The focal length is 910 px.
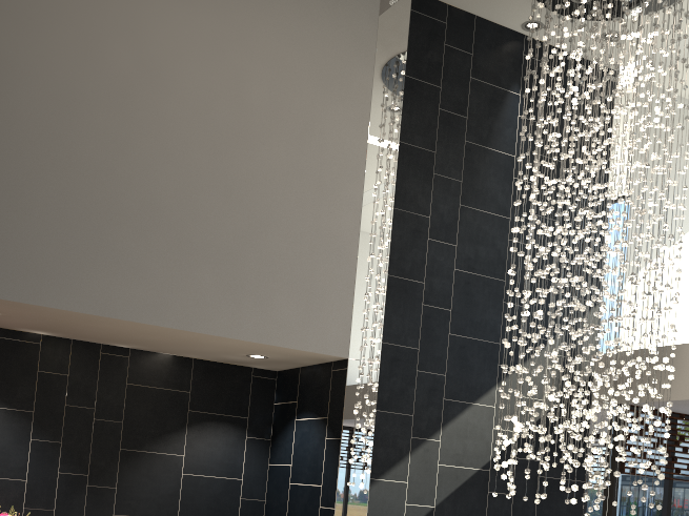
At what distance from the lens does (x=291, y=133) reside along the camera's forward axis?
7.36 m

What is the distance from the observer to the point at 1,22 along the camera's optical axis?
6.37 metres

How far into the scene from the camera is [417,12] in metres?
8.19

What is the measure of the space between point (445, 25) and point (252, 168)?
7.58ft

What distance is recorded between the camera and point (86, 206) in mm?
6418

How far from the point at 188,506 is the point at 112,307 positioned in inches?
88.3

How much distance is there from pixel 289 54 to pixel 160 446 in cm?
335

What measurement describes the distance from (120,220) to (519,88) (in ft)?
13.0

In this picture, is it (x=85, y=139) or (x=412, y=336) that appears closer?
(x=85, y=139)

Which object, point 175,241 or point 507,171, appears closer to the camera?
point 175,241

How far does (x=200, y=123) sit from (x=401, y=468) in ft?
10.2

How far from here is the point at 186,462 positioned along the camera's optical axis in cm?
773

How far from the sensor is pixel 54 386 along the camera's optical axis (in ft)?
23.9

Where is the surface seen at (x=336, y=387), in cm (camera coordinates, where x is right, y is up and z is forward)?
(-6, -104, 733)

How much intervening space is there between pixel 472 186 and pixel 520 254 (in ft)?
4.21

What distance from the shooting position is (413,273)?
7719 mm

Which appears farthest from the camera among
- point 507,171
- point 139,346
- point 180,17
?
point 507,171

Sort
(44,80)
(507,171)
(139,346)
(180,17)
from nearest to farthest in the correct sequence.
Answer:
(44,80), (180,17), (139,346), (507,171)

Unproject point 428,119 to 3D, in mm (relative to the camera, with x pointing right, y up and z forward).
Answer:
(694, 1122, 8065)

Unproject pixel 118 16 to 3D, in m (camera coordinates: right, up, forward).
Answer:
(-1.61, 1.67, 6.81)

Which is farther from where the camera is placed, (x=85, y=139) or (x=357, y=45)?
(x=357, y=45)

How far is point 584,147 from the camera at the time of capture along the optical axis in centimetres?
737

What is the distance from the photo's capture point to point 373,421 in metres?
7.27
